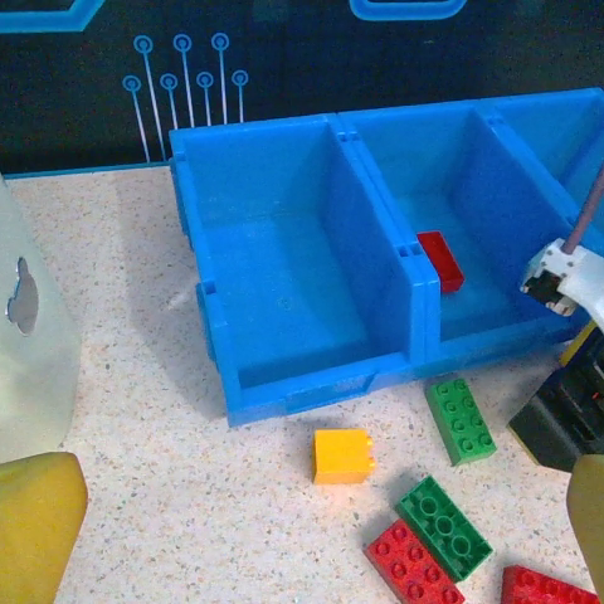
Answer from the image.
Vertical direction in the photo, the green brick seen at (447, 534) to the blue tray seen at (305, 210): up.
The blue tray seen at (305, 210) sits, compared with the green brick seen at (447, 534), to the left in the photo.
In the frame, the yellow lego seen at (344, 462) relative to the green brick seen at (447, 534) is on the left.
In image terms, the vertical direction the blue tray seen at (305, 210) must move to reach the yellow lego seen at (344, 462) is down.
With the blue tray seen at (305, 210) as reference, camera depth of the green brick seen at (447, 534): closer.
